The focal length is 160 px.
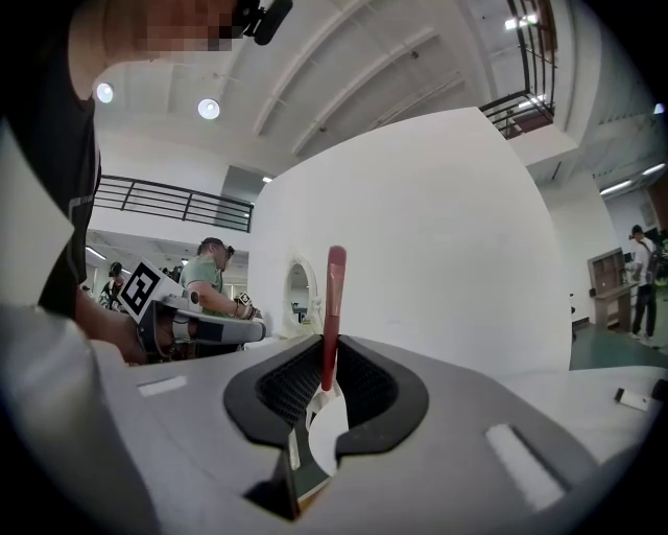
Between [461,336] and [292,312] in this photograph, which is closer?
[461,336]

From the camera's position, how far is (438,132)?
63.0 cm

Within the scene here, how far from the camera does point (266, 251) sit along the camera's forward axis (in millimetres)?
2340

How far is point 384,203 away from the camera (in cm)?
88.5

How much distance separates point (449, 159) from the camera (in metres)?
0.60

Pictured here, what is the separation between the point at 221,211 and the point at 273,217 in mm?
2145

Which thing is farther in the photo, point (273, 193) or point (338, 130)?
point (338, 130)

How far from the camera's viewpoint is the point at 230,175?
415.1cm

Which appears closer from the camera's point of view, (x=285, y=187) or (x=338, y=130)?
(x=285, y=187)

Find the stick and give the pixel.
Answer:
(333, 315)

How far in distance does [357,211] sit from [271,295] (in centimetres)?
158.2

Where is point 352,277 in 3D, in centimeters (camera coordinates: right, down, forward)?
(11.8, 8.9, 101.7)

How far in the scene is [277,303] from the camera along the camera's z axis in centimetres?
185.5

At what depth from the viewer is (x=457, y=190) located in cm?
58.1

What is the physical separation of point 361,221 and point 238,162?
486.0 centimetres

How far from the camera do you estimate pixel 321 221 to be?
1337 millimetres

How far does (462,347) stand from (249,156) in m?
5.94

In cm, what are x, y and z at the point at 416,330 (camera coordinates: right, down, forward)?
(39.5, 32.0, 66.9)
